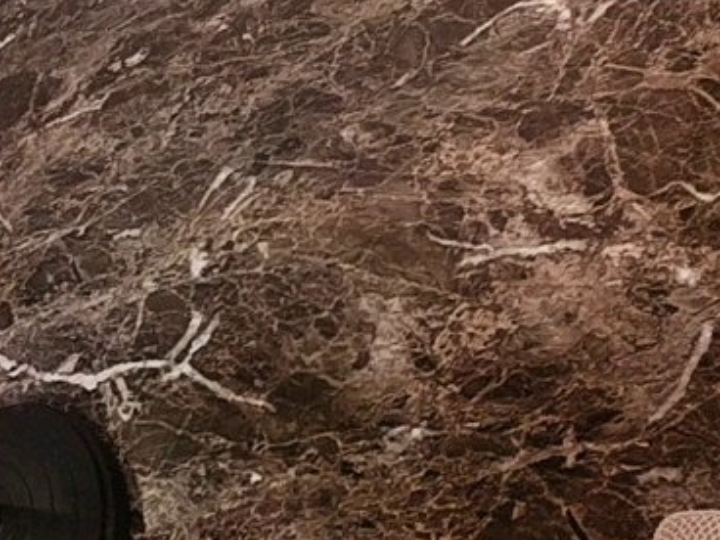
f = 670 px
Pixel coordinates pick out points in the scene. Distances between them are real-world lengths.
The spot at pixel column 675, row 425 and the spot at pixel column 59, row 225 are 29.6 cm apart.
Relative to the camera, the spot at pixel column 582, row 267 sits at a depth of 23.8 cm.
Taking depth into account, the spot at pixel column 90, row 357 and the spot at pixel column 582, row 267 are 20.7 cm apart.
The distance of the spot at pixel column 689, row 51 from the spot at pixel column 632, row 517 is about 20.2 cm.
The spot at pixel column 675, row 425 appears at a camera distance of 20.2 cm.
The spot at pixel column 632, row 517 lies at roughly 19.2 cm from the camera.
The distance from the camera to the spot at pixel column 59, row 225 is 32.2 cm.
